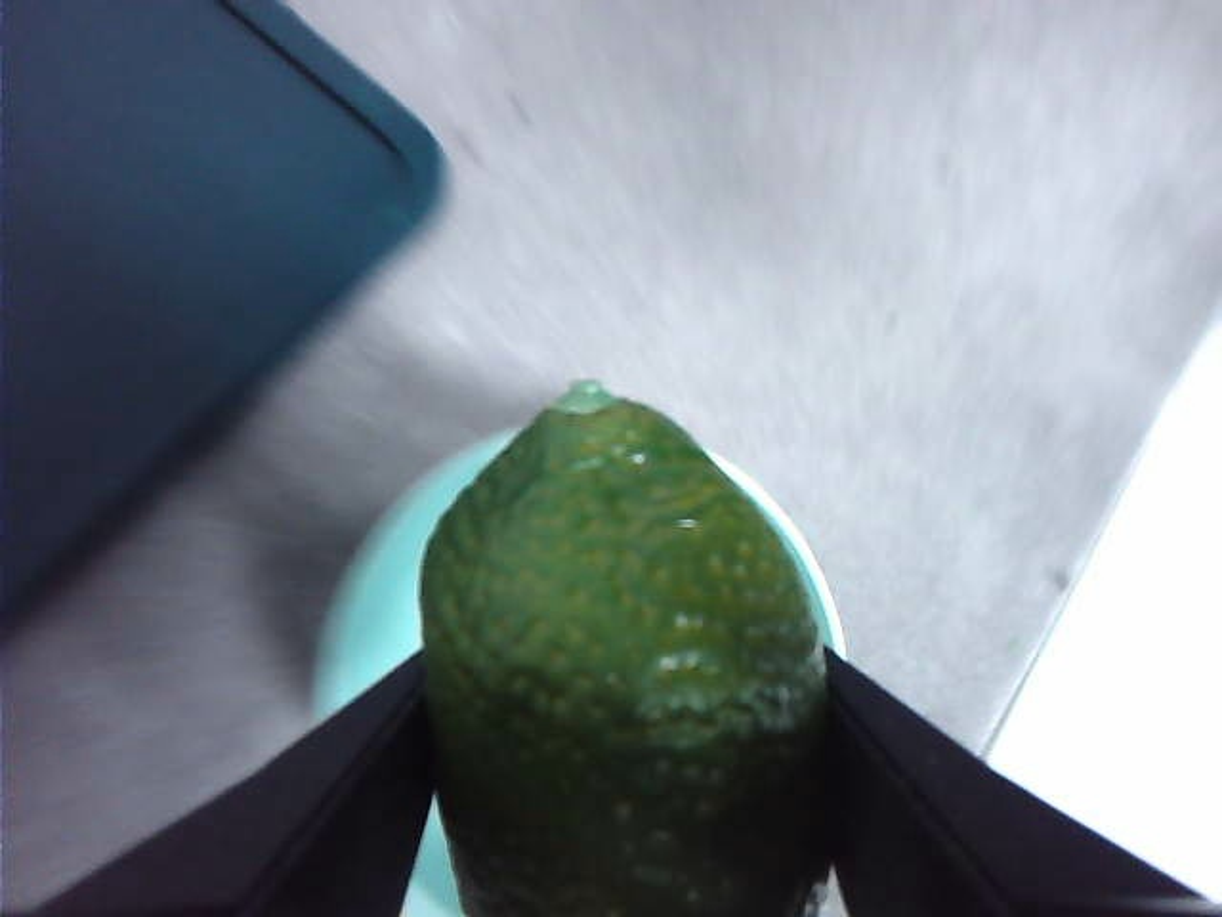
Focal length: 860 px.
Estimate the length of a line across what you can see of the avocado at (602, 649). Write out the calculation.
Actual size ≈ 5.0 cm
Endpoints: (424, 649), (823, 649)
Size in pixels = 823 − 424 = 399 px
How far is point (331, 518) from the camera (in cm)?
24.3
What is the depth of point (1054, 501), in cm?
31.2
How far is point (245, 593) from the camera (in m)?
0.232
